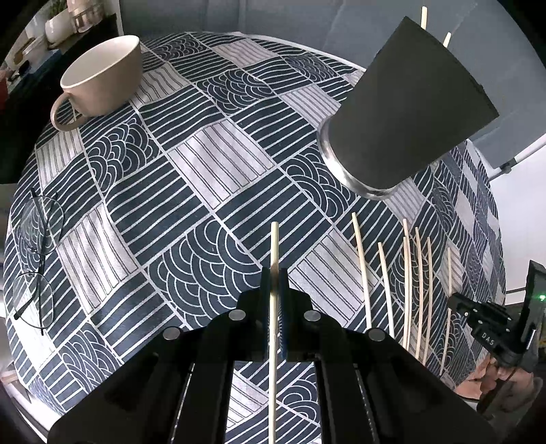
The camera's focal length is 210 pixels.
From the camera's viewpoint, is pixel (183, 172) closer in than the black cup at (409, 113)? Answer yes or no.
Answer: no
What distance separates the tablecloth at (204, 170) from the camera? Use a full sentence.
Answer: From the viewpoint of this photo, the tablecloth at (204, 170) is 6.7 inches away.
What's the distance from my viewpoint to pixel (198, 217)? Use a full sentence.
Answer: The picture puts pixel (198, 217) at a depth of 6.3 inches.
